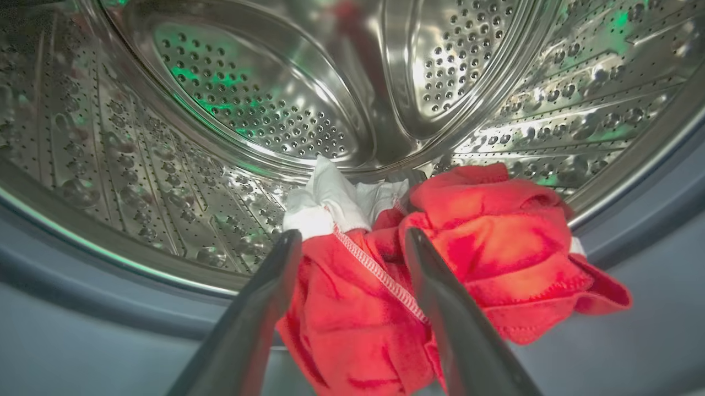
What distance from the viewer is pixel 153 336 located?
134 mm

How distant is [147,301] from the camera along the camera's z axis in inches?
5.68

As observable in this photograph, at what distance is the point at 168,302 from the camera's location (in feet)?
0.498

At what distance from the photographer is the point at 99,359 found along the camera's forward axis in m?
0.111

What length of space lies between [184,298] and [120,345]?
40 millimetres

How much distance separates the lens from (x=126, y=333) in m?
0.127

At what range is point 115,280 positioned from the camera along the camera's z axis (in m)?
0.140

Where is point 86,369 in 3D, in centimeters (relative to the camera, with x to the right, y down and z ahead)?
(-11.4, 7.6, 10.5)

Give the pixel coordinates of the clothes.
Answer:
(489, 257)

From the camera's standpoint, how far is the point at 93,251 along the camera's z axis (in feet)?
0.460

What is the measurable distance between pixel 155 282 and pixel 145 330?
0.031 metres

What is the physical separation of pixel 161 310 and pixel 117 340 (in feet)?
0.083

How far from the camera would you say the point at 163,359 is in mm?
129

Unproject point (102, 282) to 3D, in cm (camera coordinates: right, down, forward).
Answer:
(-13.2, 4.7, 13.3)
